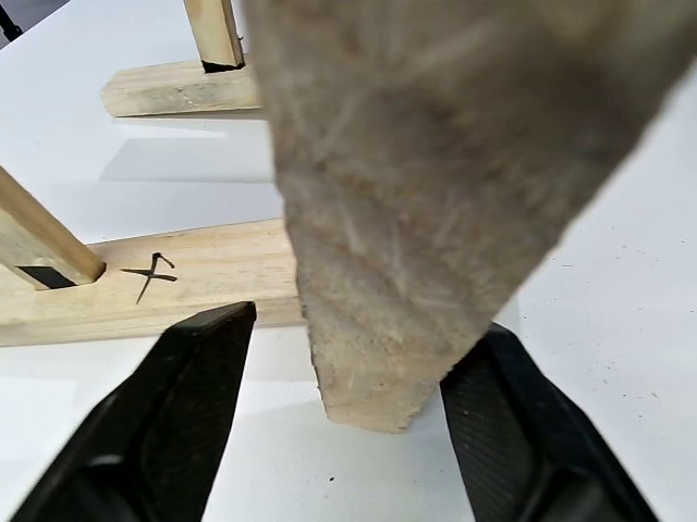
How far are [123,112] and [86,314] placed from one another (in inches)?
7.90

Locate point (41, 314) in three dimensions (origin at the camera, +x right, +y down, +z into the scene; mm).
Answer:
(-124, 12, 133)

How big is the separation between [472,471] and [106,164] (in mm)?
274

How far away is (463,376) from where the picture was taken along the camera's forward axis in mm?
72

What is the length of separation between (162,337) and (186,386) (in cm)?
1.4

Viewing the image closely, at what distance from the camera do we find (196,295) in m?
0.128

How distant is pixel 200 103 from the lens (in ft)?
0.778

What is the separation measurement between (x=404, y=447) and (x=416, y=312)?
0.068 m

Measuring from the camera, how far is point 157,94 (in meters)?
0.237

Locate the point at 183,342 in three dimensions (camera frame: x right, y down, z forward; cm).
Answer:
(-3.4, 1.2, 6.8)

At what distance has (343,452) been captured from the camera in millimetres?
111

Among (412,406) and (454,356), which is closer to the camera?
(454,356)

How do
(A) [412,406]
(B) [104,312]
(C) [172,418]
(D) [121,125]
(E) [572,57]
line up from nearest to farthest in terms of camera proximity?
(E) [572,57] < (C) [172,418] < (A) [412,406] < (B) [104,312] < (D) [121,125]

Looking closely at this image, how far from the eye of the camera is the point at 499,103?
0.117 ft

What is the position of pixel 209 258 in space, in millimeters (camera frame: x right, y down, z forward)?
(-58, -11, 138)

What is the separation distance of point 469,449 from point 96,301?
0.144 meters

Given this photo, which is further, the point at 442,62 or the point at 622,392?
the point at 622,392

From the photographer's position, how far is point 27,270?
0.130 metres

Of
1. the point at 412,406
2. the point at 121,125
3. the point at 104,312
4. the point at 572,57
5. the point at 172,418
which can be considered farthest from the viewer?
the point at 121,125

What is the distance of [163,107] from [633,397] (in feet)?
1.035

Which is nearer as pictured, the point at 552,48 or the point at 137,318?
the point at 552,48

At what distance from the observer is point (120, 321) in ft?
0.431

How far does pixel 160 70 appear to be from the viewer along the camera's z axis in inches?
9.58
